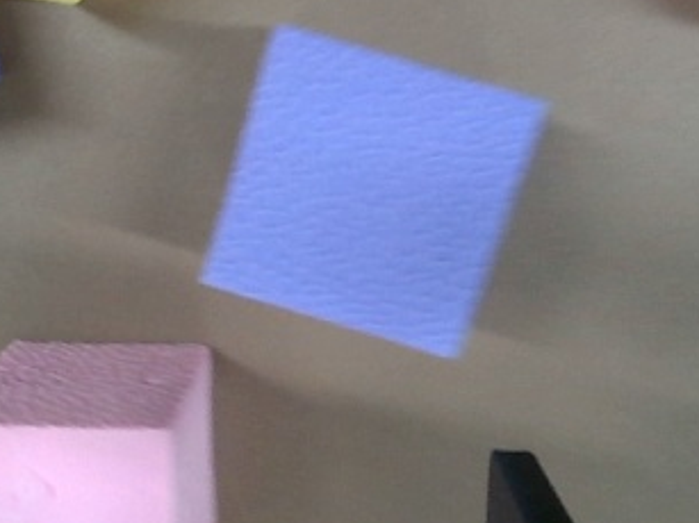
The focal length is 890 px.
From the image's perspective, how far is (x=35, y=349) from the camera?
257mm

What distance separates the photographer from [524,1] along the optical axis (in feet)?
0.792

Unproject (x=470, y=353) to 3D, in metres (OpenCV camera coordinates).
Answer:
(0.035, 0.026, 0.265)

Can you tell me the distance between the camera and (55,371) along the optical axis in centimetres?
24.2

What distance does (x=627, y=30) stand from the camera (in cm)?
24.4

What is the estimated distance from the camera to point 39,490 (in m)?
0.210

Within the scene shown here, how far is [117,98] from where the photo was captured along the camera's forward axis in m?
0.247

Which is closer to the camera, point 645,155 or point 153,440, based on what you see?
point 153,440

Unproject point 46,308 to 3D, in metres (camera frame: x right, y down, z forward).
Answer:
(-0.091, 0.014, 0.262)

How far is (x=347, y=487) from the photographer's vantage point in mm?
275

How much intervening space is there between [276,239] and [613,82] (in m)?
0.112

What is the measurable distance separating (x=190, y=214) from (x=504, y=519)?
5.58 inches

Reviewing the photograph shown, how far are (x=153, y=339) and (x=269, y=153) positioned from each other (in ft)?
0.315

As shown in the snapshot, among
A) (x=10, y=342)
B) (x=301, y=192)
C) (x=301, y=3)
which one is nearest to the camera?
(x=301, y=192)

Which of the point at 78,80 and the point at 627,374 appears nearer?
the point at 78,80

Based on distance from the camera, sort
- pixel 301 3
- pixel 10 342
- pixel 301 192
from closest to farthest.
pixel 301 192 < pixel 301 3 < pixel 10 342

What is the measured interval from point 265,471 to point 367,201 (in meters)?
0.115

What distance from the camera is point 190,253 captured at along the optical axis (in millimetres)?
258

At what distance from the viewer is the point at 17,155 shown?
251mm

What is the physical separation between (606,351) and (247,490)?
115 millimetres

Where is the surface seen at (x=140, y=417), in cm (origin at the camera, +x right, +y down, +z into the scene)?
(-5.1, 3.7, 21.5)

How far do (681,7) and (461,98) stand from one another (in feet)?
0.304

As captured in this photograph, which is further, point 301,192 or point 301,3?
point 301,3
